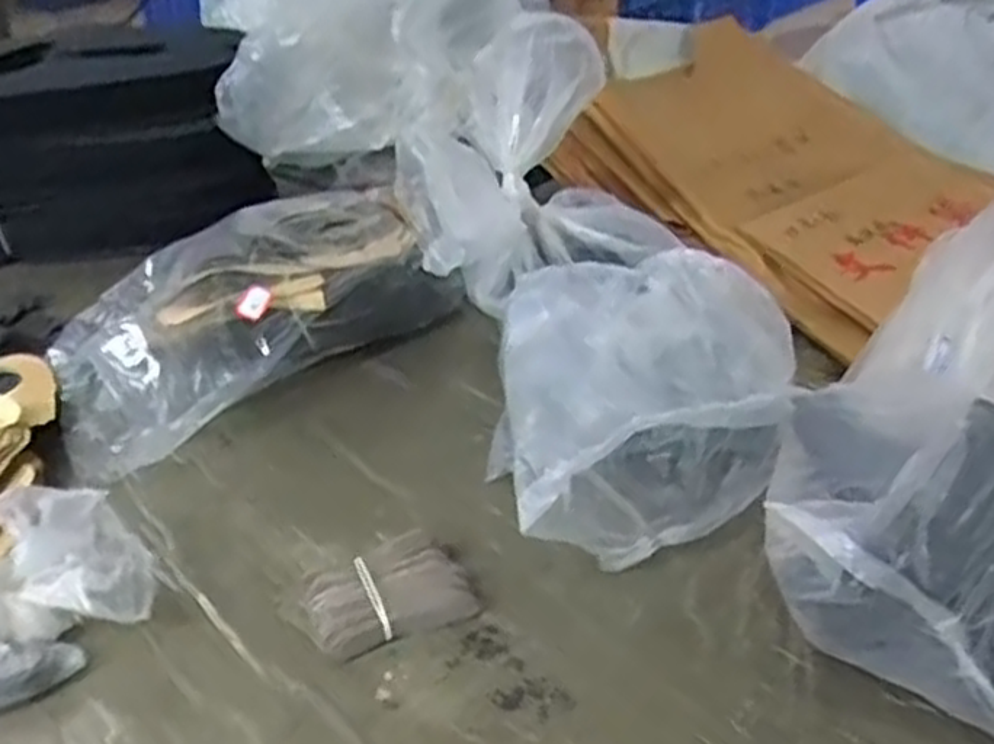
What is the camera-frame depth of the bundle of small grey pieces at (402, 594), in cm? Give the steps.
Edges: (308, 620), (462, 566)
Actual size across the line of sight ≈ 9.7 cm
Apparent size = sqrt((462 - 308)^2 + (620 - 566)^2) = 163 px
Focal length ≈ 960 px
Distance from the camera = focal length * actual size / apparent size = 960 * 9.7 / 163 = 57.1 cm
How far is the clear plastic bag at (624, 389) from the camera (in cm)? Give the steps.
Edges: (614, 264), (614, 571)
Actual size across the line of sight ≈ 20.0 cm
Apparent size = 571 - 264 = 307 px
Distance from the camera = focal length * actual size / apparent size = 960 * 20.0 / 307 = 62.5 cm
